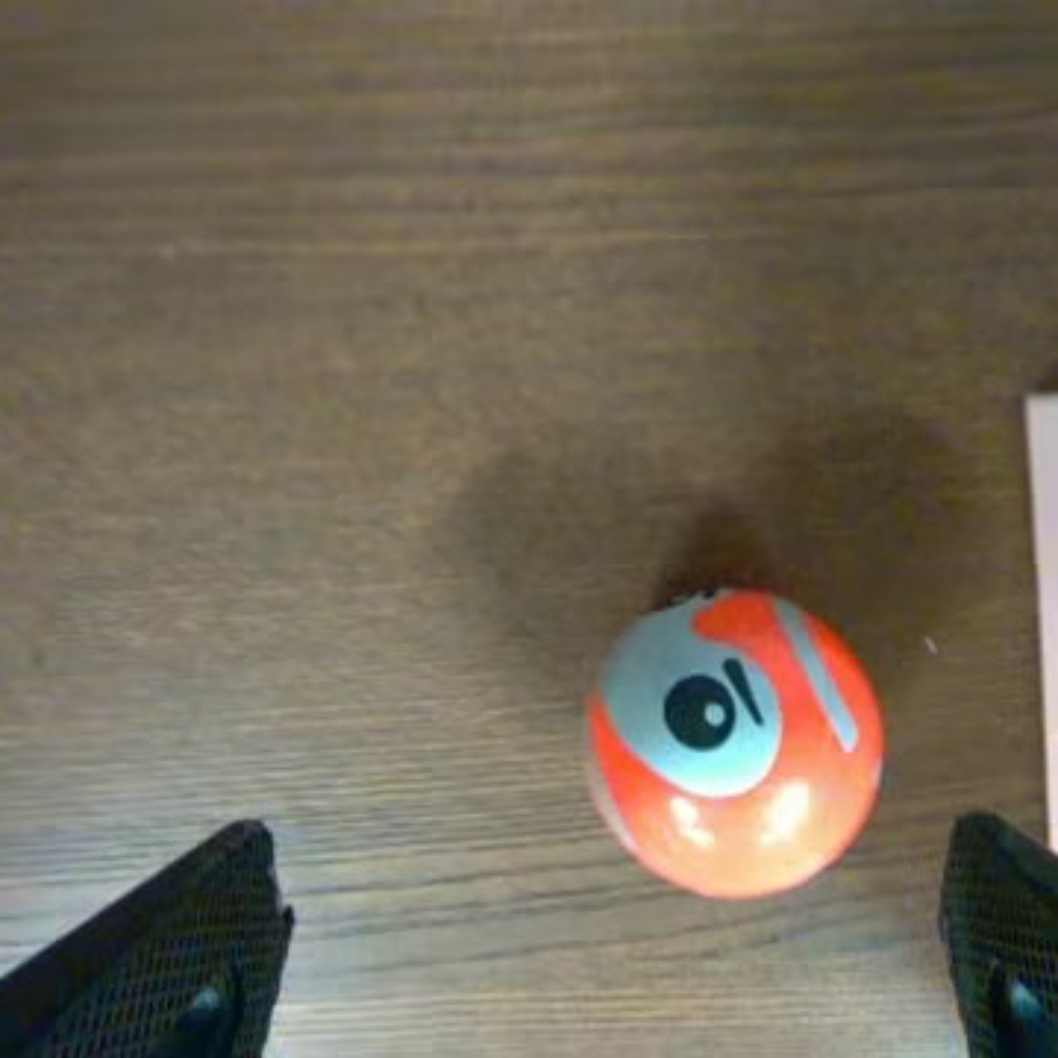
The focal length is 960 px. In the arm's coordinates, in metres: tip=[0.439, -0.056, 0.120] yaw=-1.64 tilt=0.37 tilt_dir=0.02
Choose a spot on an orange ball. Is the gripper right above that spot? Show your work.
Orange ball: pixel (733, 715)
Spot straight below the gripper: (635, 677)
Offset right in the picture ≈ 0.017 m
Offset up in the picture ≈ -0.005 m
Picture right, in the arm's axes = (cos(yaw), sin(yaw)) = (cos(-1.64), sin(-1.64)) = (-0.069, -0.998)
Picture up, in the arm's axes = (-sin(yaw), cos(yaw)) = (0.998, -0.069)
Move = offset right * picture right + offset up * picture up = 0.017 * (-0.069, -0.998) + (-0.005) * (0.998, -0.069) = (-0.006, -0.017) m
Target = tip + move = (0.439, -0.056) + (-0.006, -0.017) = (0.433, -0.073) m
Distance to move = sqrt((-0.006)^2 + (-0.017)^2) = 0.018 m
Lined up (within 0.02 m)? 0.018 < 0.02, so yes
